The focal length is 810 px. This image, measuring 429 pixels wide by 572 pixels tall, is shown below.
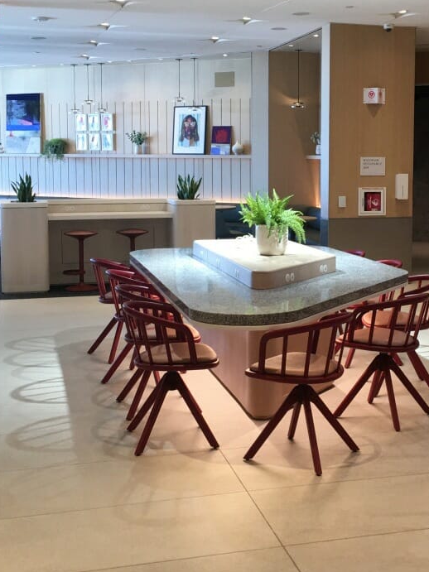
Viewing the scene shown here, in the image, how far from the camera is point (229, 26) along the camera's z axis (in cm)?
1008

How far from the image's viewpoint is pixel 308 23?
9.73m

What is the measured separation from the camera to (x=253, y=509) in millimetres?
3892

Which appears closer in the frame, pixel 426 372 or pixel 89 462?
pixel 89 462

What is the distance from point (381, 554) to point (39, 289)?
739cm

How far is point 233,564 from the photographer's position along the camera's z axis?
339 cm

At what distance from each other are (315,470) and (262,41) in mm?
8520

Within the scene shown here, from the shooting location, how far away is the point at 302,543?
3.55 metres

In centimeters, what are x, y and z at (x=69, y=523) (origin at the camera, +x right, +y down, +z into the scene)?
(-65, 106, 380)

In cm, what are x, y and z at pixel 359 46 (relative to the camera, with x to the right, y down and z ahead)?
(174, -289, 956)

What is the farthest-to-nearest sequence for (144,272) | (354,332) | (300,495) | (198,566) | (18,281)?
(18,281)
(144,272)
(354,332)
(300,495)
(198,566)

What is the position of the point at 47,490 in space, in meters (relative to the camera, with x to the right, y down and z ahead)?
(-0.82, 1.01, 4.19)

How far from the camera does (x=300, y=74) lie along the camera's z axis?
12693 mm

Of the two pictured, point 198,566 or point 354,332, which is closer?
point 198,566

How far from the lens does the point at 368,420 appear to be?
17.0 ft

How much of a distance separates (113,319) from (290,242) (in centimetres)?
158

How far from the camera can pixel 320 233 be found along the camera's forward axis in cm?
984

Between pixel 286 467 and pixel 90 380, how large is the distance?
7.22ft

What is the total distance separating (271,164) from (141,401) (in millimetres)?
7646

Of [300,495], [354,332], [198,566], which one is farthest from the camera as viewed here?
[354,332]

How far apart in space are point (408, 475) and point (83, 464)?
5.68 ft

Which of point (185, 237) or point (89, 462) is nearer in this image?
point (89, 462)

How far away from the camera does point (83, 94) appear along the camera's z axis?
1510cm
